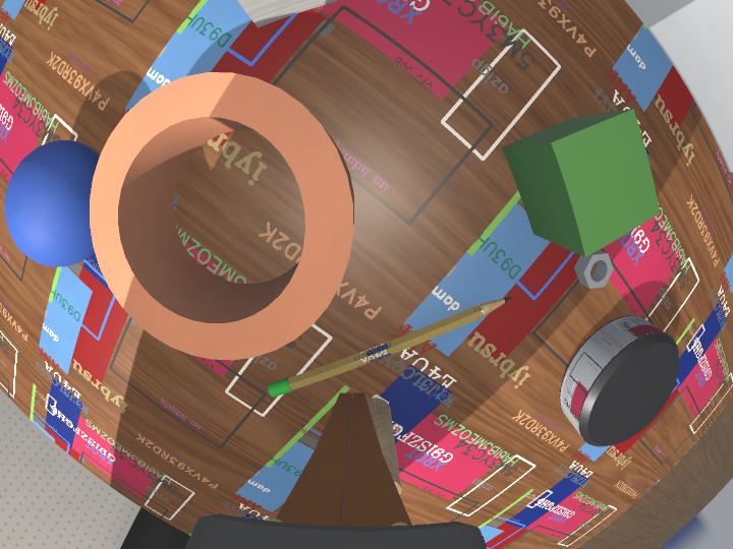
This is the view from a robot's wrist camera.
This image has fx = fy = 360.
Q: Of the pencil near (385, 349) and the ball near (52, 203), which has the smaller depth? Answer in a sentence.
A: Comparing the pencil near (385, 349) with the ball near (52, 203), the nearer to the camera is the ball.
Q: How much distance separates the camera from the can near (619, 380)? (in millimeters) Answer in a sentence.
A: Seen from the camera, the can near (619, 380) lies at a depth of 158 millimeters.
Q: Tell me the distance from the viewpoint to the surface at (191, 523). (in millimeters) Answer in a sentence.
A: The distance from the camera to the surface at (191, 523) is 236 millimeters.
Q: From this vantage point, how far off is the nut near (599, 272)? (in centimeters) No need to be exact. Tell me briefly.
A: The nut near (599, 272) is at a depth of 17 centimeters.
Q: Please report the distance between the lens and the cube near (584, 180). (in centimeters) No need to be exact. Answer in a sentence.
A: The cube near (584, 180) has a depth from the camera of 11 centimeters.
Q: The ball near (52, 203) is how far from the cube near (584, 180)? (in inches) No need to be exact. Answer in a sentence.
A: The distance separating the cube near (584, 180) and the ball near (52, 203) is roughly 8 inches.
